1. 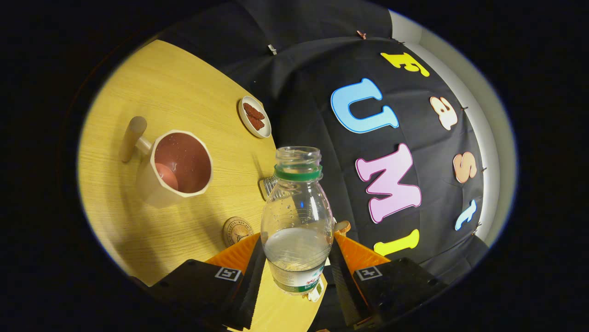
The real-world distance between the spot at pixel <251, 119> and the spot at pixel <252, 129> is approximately 3.2 in.
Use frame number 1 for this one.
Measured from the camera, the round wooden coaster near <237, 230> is 11.4 in away.
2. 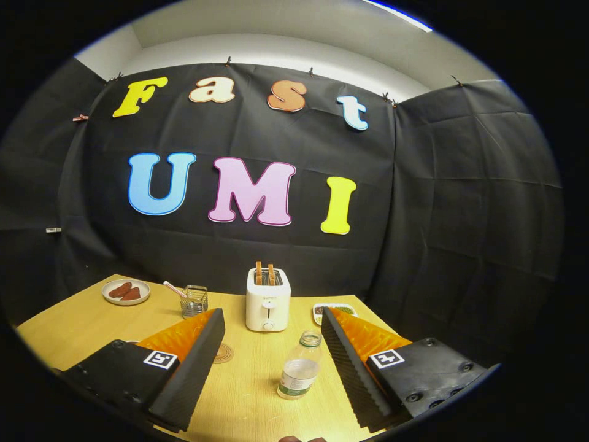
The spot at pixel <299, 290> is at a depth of 34.9 in.
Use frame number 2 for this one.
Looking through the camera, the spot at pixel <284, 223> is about 33.6 in away.
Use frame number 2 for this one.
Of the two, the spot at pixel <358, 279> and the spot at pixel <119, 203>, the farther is the spot at pixel <358, 279>.
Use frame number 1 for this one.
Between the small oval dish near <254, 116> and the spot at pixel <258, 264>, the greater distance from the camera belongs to the small oval dish near <254, 116>.
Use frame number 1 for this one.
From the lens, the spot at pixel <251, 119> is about 21.5 in away.
